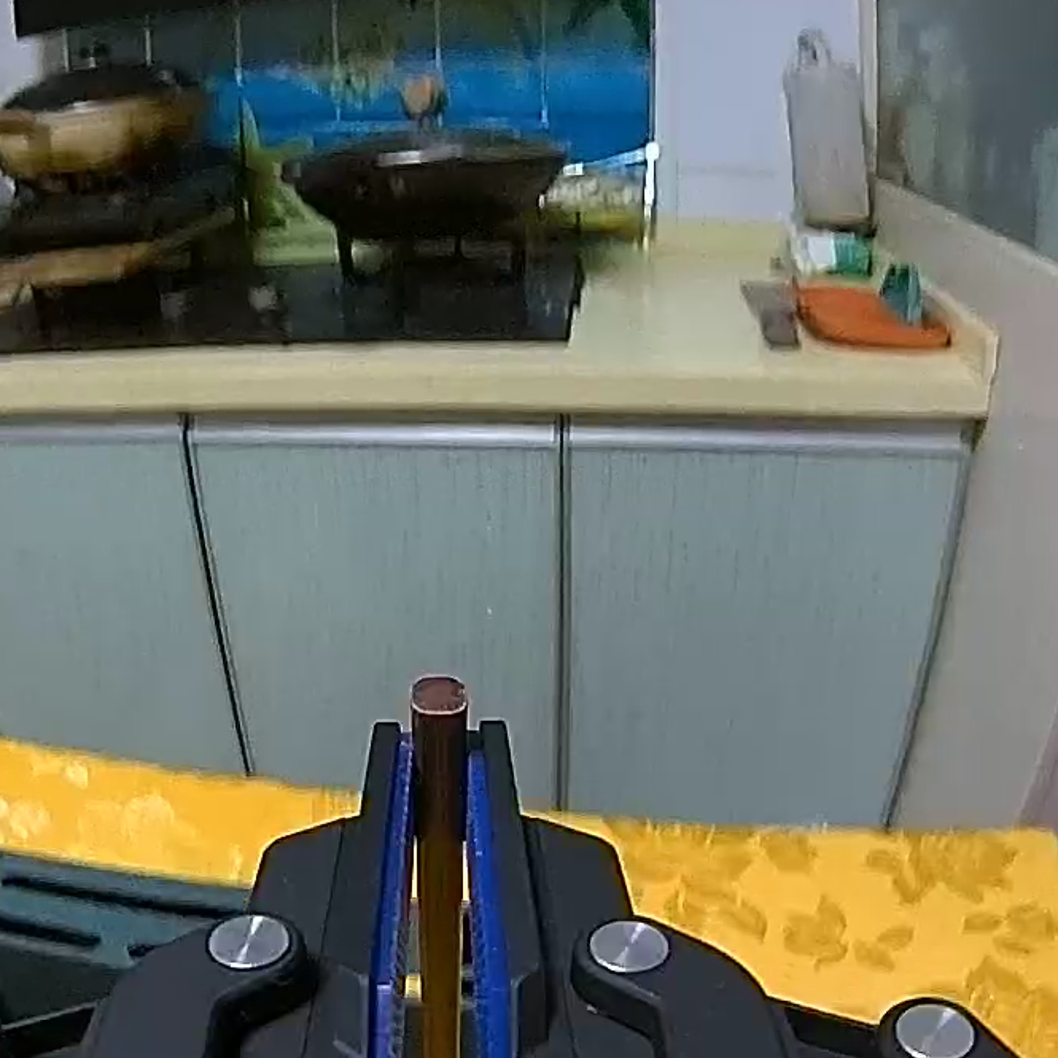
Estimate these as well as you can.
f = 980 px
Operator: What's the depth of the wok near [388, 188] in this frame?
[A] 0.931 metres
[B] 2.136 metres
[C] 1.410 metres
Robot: A
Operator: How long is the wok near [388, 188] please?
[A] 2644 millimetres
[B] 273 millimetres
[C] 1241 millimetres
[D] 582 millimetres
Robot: B
